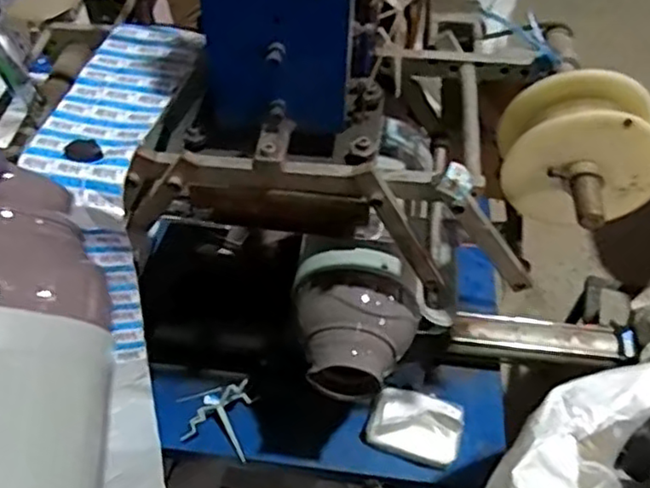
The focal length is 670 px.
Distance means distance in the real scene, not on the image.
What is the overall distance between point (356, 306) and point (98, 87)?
1.168ft

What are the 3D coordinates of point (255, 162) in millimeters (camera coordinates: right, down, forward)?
(-63, -74, 602)

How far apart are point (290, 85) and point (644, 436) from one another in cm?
47.2

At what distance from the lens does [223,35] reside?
0.568 m

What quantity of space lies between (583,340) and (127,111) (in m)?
0.707

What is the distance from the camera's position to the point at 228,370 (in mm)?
1023

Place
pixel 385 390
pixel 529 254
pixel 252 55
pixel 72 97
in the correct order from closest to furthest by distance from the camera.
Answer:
pixel 252 55
pixel 72 97
pixel 385 390
pixel 529 254

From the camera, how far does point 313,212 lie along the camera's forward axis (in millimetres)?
705

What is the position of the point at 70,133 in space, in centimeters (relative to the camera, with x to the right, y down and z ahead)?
(-24.5, -10.6, 63.0)

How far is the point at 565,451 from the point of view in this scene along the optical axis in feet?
2.099

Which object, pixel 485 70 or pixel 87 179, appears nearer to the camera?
pixel 87 179

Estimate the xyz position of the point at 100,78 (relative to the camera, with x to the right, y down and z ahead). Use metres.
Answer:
(-0.234, -0.172, 0.683)

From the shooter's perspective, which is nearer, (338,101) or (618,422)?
(338,101)

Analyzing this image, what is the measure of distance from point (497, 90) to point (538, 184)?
153mm

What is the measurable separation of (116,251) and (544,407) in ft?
1.472

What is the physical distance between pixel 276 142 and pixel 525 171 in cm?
22.9

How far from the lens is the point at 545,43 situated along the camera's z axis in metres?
0.715

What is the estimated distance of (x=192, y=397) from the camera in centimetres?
99.2

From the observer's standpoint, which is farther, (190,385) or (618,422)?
(190,385)

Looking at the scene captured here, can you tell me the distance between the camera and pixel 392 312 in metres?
0.746

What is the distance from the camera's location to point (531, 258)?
1.973 metres

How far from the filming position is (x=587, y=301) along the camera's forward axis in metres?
1.409

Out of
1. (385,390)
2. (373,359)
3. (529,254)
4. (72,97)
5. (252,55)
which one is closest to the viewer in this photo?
(252,55)
